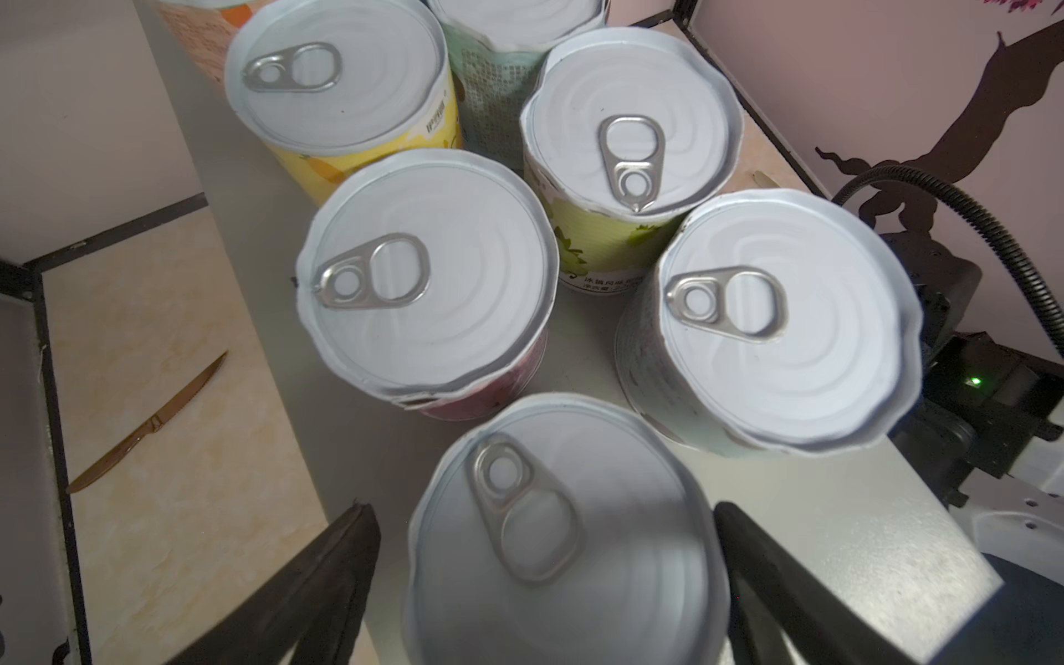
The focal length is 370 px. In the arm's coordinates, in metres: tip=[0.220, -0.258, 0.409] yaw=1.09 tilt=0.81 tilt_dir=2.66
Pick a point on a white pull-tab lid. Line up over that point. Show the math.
White pull-tab lid: pixel (788, 315)
Spot straight below the gripper: (534, 531)
Error right in the picture ≈ 0.070 m
Error up in the picture ≈ 0.051 m
Picture right, in the arm's axes = (cos(yaw), sin(yaw)) = (cos(1.09), sin(1.09)) = (0.462, 0.887)
Picture up, in the arm's axes = (-sin(yaw), cos(yaw)) = (-0.887, 0.462)
Move = error right · picture right + error up · picture up = 0.070 · (0.462, 0.887) + 0.051 · (-0.887, 0.462) = (-0.013, 0.086) m
Target = tip + move = (0.220, -0.258) + (-0.013, 0.086) = (0.207, -0.172) m
Distance to move = √((-0.013)² + 0.086²) = 0.087 m
Lined up to begin with (within 0.02 m)? 0.087 ≥ 0.02, so no
